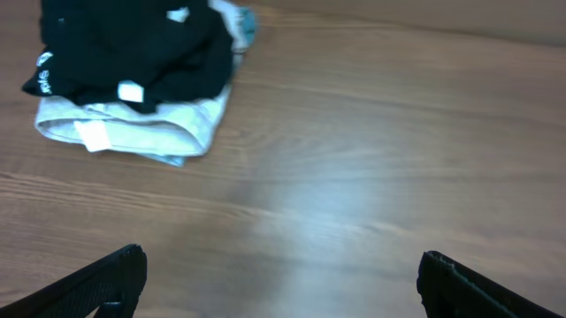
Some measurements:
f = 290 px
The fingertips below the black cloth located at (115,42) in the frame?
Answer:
yes
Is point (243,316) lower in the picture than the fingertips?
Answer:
yes
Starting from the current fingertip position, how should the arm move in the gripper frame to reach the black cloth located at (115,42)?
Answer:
left 8.2 inches; up 1.9 inches; forward 12.2 inches
